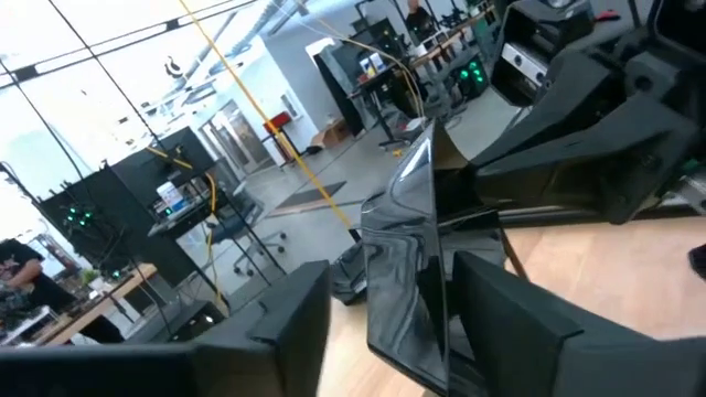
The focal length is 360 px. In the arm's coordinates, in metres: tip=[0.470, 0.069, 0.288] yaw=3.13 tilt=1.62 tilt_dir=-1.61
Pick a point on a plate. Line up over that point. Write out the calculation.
Plate: at (406, 259)
Going straight down, the gripper lands at: (388, 264)
Gap right in the image ~ 0.006 m
Gap up in the image ~ -0.003 m
Image right, in the arm's axes = (cos(yaw), sin(yaw)) = (cos(3.13), sin(3.13)) = (-1.000, 0.012)
Image up, in the arm's axes = (-sin(yaw), cos(yaw)) = (-0.012, -1.000)
Move = gap right * image right + gap up * image up = 0.006 * (-1.000, 0.012) + (-0.003) * (-0.012, -1.000) = (-0.006, 0.003) m
Target = tip + move = (0.470, 0.069) + (-0.006, 0.003) = (0.464, 0.072) m
Distance to move = sqrt((-0.006)**2 + 0.003**2) = 0.007 m
Already lined up (within 0.02 m)? 0.007 < 0.02, so yes
